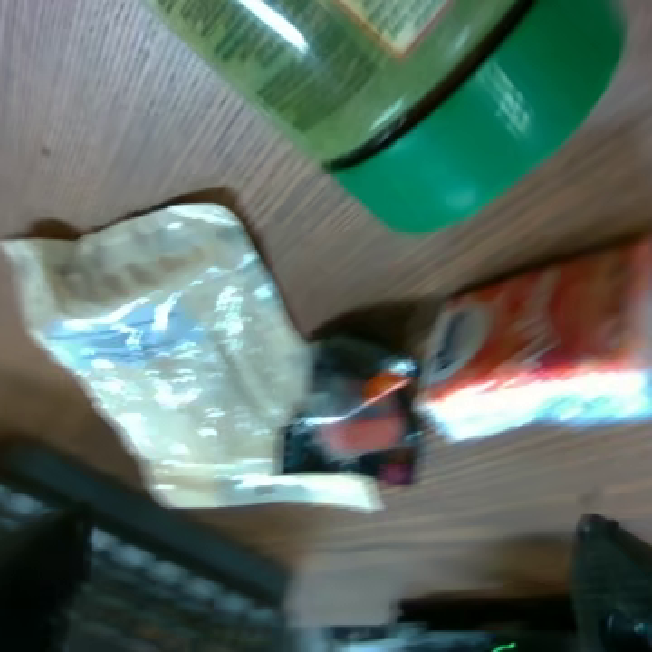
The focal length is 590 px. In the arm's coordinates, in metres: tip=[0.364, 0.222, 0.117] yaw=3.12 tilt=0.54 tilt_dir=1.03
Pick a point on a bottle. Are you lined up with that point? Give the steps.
Bottle: pixel (428, 93)
Where the gripper would land: (452, 116)
Offset right in the image ≈ 0.000 m
Offset up in the image ≈ 0.043 m
Image right, in the arm's axes = (cos(yaw), sin(yaw)) = (cos(3.12), sin(3.12)) = (-1.000, 0.022)
Image up, in the arm's axes = (-sin(yaw), cos(yaw)) = (-0.022, -1.000)
Move = offset right × image right + offset up × image up = 0.000 × (-1.000, 0.022) + 0.043 × (-0.022, -1.000) = (-0.001, -0.043) m
Target = tip + move = (0.364, 0.222) + (-0.001, -0.043) = (0.363, 0.179) m
Length of the move = √((-0.001)² + (-0.043)²) = 0.043 m
Lined up (within 0.02 m)? 0.043 ≥ 0.02, so no
